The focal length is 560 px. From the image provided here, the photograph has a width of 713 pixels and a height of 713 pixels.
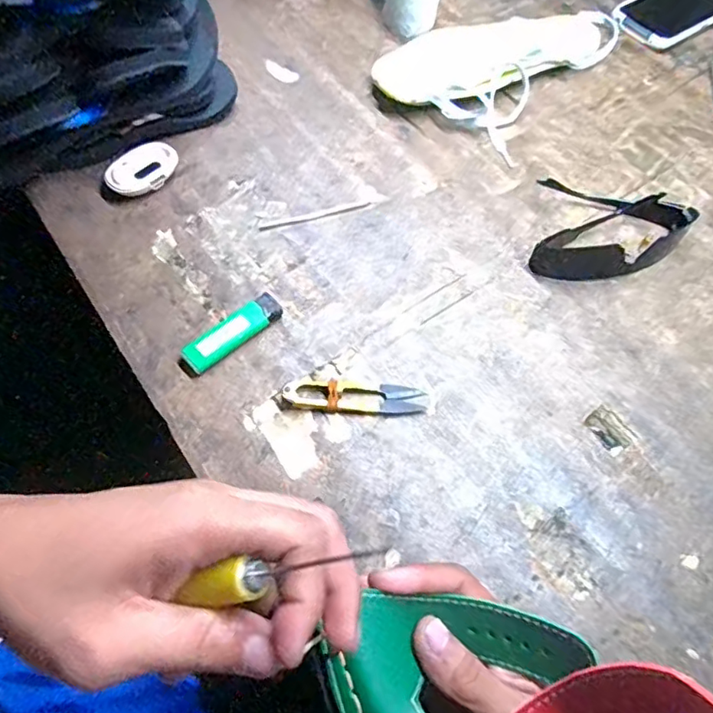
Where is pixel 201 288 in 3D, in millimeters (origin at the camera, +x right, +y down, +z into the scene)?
(-122, -54, 438)

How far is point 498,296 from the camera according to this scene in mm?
452

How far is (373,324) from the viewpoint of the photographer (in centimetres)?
43.4

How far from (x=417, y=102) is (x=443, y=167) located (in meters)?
0.07

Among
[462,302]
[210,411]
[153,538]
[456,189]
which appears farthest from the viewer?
[456,189]

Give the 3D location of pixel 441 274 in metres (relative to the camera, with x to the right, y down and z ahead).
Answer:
(0.069, -0.067, 0.460)

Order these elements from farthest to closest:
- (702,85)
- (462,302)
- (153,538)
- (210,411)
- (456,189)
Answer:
(702,85), (456,189), (462,302), (210,411), (153,538)

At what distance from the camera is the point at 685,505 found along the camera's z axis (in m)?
0.38

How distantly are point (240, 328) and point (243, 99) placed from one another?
0.834 feet

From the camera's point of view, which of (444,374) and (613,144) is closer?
(444,374)

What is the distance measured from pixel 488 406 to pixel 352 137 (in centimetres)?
28.7

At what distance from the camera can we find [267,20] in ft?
1.95

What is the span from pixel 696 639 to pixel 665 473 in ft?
0.34

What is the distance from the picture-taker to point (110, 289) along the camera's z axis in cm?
43.1

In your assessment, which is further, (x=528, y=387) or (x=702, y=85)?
(x=702, y=85)

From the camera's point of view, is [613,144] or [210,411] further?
[613,144]

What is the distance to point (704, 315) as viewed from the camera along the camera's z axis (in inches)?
17.89

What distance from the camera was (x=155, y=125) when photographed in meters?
0.49

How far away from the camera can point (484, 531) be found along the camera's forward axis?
1.194 ft

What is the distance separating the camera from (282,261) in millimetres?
458

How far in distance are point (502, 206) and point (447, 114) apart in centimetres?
10.9

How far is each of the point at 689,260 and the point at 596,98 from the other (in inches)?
7.89

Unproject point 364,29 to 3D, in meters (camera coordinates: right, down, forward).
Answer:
(0.007, -0.342, 0.596)
